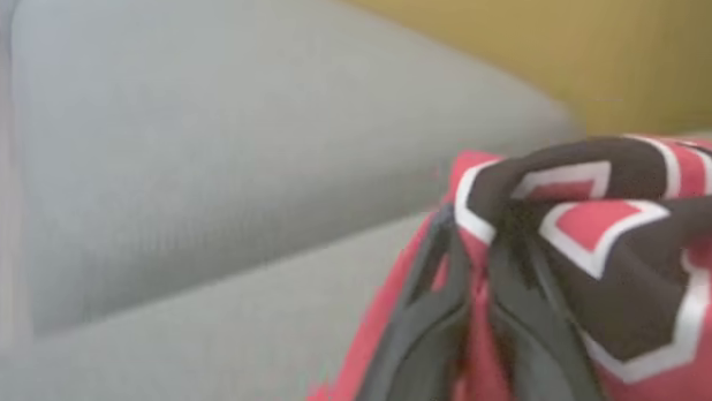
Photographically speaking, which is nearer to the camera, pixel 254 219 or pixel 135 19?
pixel 254 219

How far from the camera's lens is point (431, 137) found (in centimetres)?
56.2

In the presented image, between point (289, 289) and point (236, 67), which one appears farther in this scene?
point (236, 67)

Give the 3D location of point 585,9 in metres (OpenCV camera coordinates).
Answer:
(0.279, -0.235, 0.645)

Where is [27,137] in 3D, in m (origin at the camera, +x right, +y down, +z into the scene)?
(-0.328, -0.065, 0.642)

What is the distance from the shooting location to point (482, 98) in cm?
62.8

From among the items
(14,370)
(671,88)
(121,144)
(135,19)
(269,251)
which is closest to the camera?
(14,370)

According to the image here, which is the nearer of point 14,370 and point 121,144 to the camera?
point 14,370

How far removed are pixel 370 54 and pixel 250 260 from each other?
357 mm

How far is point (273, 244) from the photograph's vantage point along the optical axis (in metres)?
0.48

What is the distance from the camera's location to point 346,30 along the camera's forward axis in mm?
831

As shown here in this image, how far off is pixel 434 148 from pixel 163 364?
0.34 m

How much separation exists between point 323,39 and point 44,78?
0.33 meters

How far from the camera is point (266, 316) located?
1.013 feet

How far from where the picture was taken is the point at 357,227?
50.9cm

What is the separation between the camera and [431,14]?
951 mm

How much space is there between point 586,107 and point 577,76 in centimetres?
4.2

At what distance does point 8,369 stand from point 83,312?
0.17 metres

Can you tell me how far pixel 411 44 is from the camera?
2.604 feet

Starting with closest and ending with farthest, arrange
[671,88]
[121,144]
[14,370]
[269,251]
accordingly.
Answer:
[14,370] → [269,251] → [121,144] → [671,88]

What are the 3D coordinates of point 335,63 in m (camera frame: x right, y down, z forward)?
(-0.022, -0.163, 0.688)

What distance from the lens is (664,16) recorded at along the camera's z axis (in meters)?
0.57

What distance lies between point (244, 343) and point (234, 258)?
190 mm
